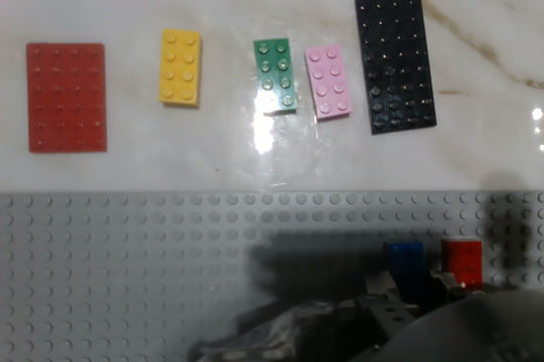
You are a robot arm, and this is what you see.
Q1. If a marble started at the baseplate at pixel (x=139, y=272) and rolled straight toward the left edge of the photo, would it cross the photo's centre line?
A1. no

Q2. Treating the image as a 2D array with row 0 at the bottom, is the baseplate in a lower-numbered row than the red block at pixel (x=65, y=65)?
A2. yes

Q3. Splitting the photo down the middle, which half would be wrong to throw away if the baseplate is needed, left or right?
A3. left

